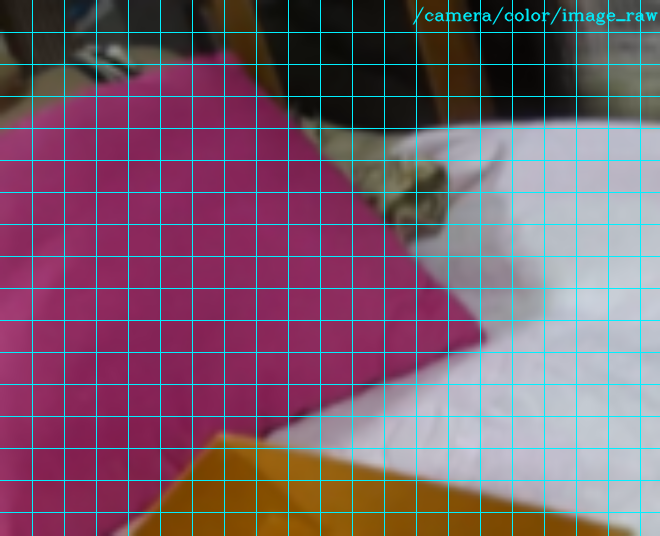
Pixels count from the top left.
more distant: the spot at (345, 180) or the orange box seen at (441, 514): the spot at (345, 180)
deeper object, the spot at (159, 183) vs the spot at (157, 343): the spot at (159, 183)
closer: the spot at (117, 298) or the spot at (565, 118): the spot at (117, 298)
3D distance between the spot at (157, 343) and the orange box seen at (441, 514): 0.204 meters
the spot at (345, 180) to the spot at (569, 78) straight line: 0.609 meters
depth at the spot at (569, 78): 0.856 meters
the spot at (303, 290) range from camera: 0.368 meters
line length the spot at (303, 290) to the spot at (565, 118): 0.728 meters
